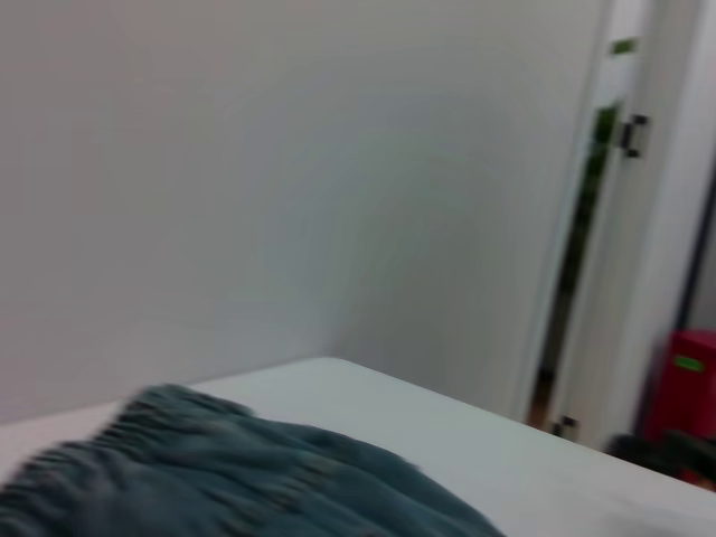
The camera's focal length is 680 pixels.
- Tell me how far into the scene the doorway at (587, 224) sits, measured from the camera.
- 212.0 cm.
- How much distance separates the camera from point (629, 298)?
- 205.5 cm.
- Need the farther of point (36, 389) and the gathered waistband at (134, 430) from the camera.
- Point (36, 389).
